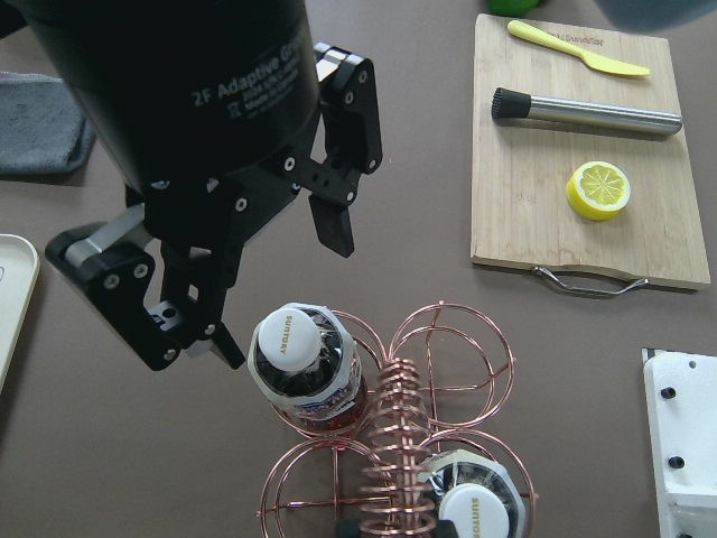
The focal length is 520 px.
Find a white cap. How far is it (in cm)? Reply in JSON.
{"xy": [289, 339], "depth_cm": 30.0}
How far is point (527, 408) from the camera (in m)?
0.468
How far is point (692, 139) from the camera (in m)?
0.597
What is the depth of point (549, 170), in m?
0.549
